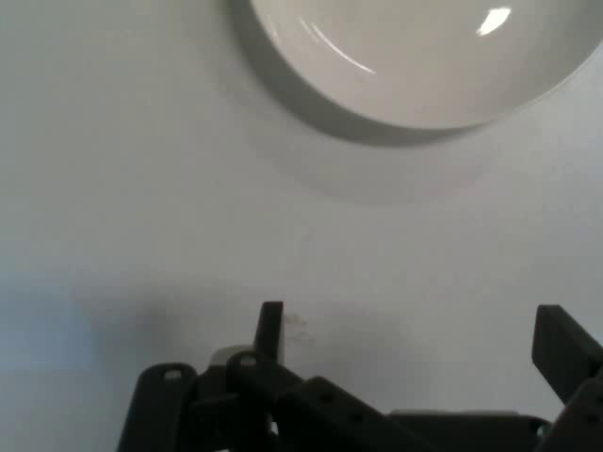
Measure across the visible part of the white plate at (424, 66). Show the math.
Real size ~ 13.6 cm
Edge pixels: (288, 64), (582, 64)
Size in the image = 582 - 288 = 294 px
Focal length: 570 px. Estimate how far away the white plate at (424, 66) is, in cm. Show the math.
Distance from the camera = focal length * real size / size in the image = 570 * 13.6 / 294 = 26.4 cm
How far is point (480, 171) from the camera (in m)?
0.291
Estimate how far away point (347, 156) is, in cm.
29.2
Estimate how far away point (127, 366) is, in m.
0.303
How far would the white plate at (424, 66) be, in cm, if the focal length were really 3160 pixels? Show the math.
Distance from the camera = focal length * real size / size in the image = 3160 * 13.6 / 294 = 146.2 cm
